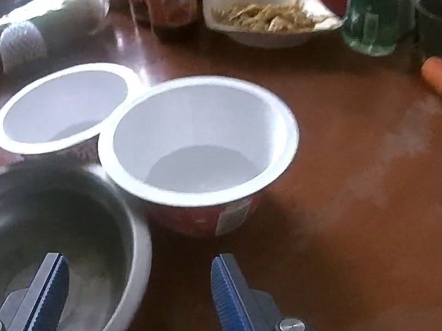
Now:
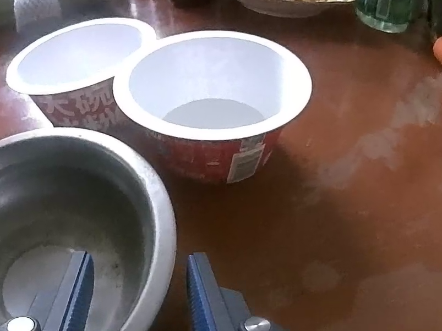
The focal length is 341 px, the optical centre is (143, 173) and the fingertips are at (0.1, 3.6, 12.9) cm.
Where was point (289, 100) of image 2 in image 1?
[274, 150]
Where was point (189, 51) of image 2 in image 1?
[174, 99]
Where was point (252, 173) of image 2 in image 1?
[241, 223]
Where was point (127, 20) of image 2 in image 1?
[111, 66]
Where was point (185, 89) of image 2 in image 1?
[171, 138]
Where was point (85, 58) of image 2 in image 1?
[71, 106]
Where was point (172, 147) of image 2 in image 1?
[157, 209]
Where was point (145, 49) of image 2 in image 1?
[129, 101]
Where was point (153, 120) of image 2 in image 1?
[138, 185]
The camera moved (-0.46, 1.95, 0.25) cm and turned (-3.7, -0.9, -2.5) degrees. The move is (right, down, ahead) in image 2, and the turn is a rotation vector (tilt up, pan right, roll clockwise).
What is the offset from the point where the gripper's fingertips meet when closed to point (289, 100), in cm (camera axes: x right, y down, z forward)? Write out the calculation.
Match in image 1: (274, 150)
Lens distortion: too large to triangulate
Depth: about 17.4 cm
Right of the camera: about 8.1 cm
Down from the camera: about -4.0 cm
From the fingertips = (right, down, depth) - fingertips = (8.1, -4.0, 17.4) - (0.1, 3.6, 12.9) = (8.0, -7.6, 4.5) cm
Between the fingers? no
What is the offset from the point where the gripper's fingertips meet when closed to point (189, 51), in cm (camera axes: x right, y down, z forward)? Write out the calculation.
Match in image 1: (174, 99)
Lens distortion: too large to triangulate
Depth: about 21.3 cm
Right of the camera: about 3.1 cm
Down from the camera: about -8.0 cm
From the fingertips = (right, down, depth) - fingertips = (3.1, -8.0, 21.3) - (0.1, 3.6, 12.9) = (3.0, -11.6, 8.4) cm
Between the fingers? no
